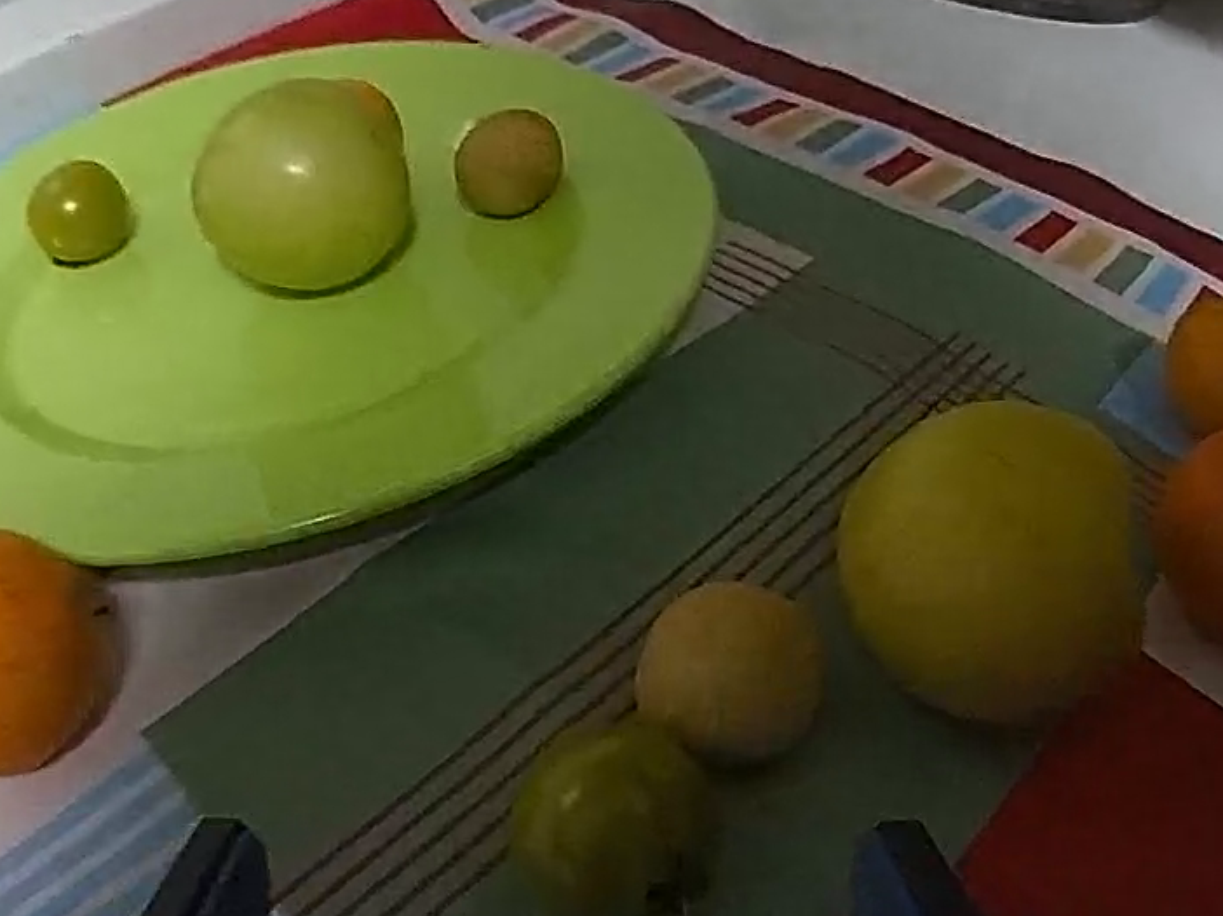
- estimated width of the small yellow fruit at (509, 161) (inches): 1.0
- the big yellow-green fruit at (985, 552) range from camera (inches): 5.4
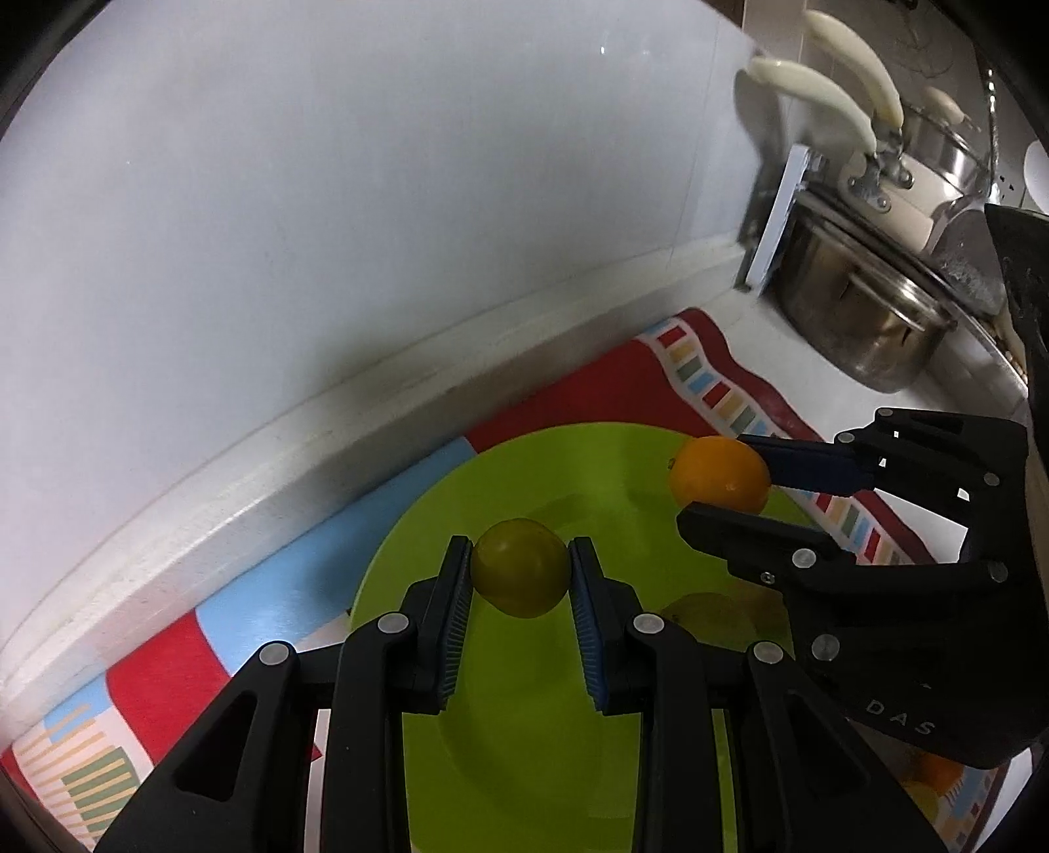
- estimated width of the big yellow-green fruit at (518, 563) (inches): 1.1
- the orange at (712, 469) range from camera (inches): 4.9
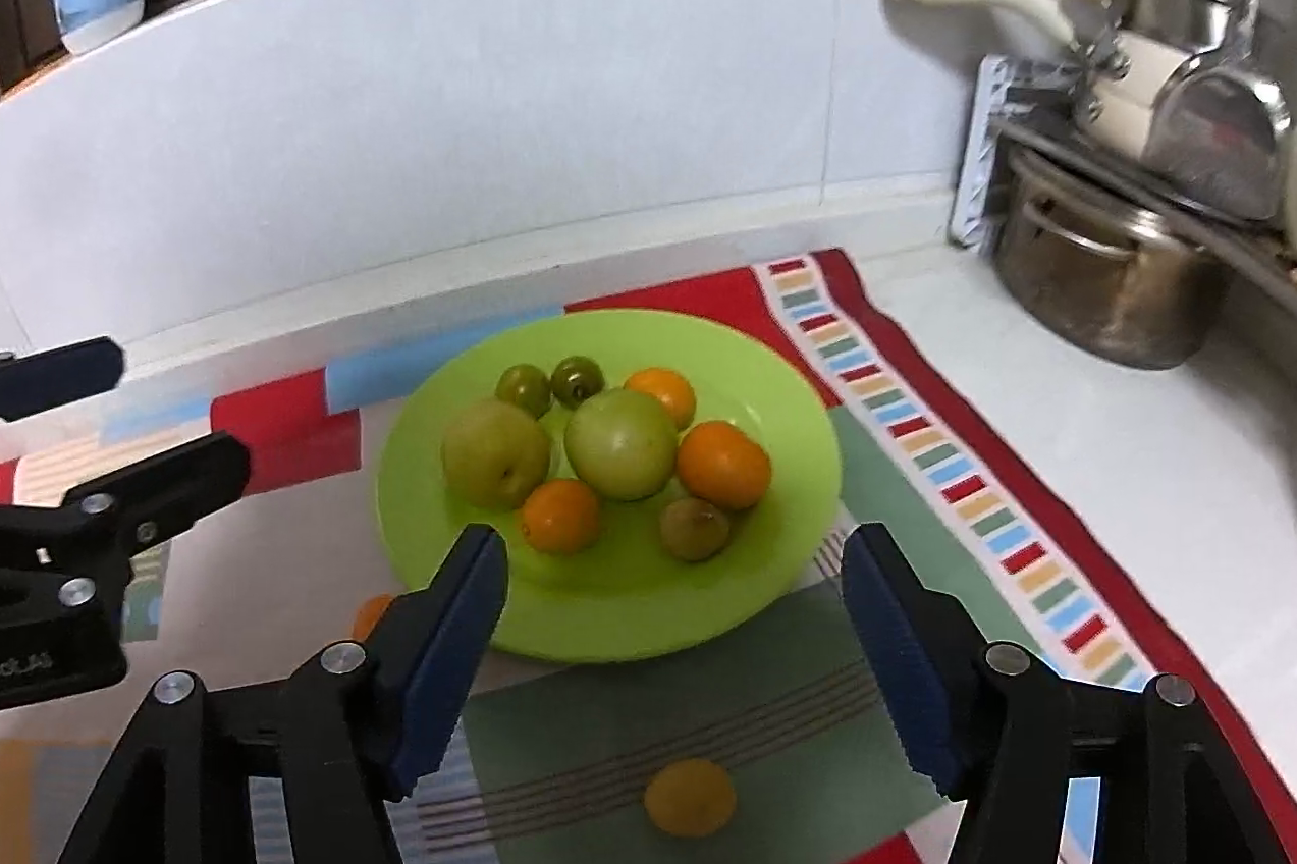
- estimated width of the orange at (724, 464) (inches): 1.6
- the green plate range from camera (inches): 9.2
